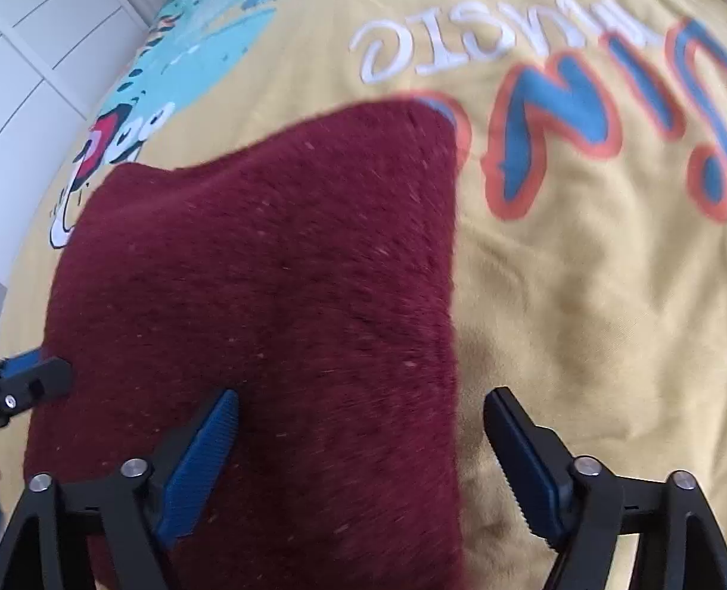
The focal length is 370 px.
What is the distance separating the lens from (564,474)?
6.8 cm

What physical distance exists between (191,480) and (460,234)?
0.15m

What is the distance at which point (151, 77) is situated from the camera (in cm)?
54.3

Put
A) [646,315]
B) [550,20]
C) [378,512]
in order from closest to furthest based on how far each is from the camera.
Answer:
[378,512] → [646,315] → [550,20]

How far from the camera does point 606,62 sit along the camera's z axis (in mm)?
177

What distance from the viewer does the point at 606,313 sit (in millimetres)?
124

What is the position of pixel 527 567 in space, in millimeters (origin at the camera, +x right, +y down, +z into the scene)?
(60, 101, 97)

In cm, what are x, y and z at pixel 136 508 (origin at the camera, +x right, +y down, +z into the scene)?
(-4.7, 4.5, 5.6)

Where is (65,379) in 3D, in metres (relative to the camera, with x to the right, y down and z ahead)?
(-0.148, 0.042, 0.134)

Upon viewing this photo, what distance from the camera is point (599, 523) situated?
0.167 ft

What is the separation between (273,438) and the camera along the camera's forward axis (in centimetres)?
11.4

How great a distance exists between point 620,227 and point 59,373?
0.28 meters

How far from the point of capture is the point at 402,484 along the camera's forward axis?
3.86 inches

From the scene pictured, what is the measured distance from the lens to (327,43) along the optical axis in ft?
0.99

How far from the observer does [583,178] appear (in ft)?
0.49

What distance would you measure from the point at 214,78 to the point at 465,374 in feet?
1.46

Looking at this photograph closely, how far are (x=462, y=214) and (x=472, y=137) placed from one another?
0.186 ft

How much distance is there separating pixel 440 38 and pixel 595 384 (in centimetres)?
28.2

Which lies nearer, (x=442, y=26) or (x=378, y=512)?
(x=378, y=512)

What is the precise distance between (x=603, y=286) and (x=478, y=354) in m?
0.06

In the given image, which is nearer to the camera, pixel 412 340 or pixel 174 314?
pixel 412 340

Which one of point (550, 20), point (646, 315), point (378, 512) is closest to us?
point (378, 512)

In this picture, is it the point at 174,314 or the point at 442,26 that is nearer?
the point at 174,314
